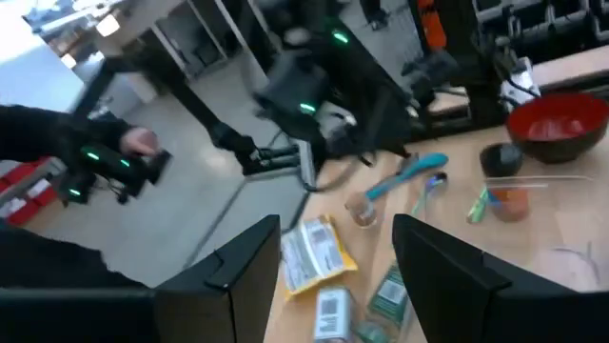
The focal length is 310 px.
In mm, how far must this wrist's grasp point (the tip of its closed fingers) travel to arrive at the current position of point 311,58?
236

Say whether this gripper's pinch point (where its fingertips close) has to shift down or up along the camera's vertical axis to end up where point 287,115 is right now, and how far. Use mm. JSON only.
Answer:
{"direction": "up", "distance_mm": 76}

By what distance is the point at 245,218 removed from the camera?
2.339 m

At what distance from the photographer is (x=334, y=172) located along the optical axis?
27.81 inches

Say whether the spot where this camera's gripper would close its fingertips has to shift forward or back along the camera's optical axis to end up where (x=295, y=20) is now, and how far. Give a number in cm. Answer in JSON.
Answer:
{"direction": "forward", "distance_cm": 18.3}

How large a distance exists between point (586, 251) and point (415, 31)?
99.25 inches

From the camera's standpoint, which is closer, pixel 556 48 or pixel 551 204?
pixel 551 204

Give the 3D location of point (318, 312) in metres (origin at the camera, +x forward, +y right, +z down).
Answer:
(0.401, 0.016, 0.183)

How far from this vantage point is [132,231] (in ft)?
10.428

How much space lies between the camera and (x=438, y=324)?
76mm

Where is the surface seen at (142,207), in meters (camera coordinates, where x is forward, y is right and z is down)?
(3.555, -1.907, 0.394)

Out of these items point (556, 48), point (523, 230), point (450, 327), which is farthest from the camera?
point (556, 48)

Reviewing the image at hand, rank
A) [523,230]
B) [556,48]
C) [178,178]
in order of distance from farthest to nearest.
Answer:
1. [178,178]
2. [556,48]
3. [523,230]

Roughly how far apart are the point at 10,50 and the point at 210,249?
3.804m

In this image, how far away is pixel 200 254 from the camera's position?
7.421 feet

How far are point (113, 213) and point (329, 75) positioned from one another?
436.7cm

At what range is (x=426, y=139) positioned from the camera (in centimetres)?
62.5

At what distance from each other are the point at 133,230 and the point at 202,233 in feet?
3.921

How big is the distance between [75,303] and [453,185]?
1.792ft

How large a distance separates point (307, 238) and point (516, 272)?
46.4 cm

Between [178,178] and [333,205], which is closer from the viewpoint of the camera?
[333,205]

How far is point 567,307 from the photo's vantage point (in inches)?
1.67

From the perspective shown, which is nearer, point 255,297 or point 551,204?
point 255,297

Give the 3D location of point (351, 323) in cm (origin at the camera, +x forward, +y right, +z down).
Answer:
(38.9, 5.8, 19.1)

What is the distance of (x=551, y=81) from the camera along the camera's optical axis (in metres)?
0.561

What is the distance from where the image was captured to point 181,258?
2351 mm

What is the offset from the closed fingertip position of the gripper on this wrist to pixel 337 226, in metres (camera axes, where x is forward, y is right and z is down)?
(0.461, 0.047, 0.079)
